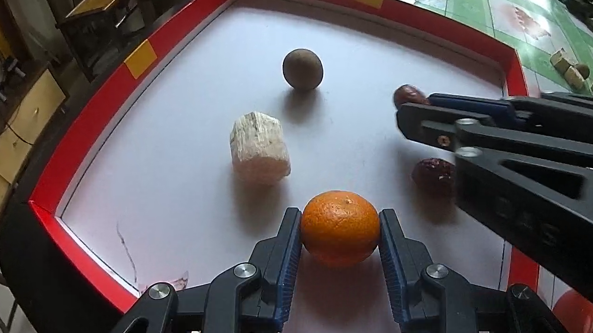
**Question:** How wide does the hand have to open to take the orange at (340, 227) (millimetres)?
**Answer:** 31 millimetres

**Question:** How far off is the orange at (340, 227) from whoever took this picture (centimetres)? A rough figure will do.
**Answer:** 10 centimetres

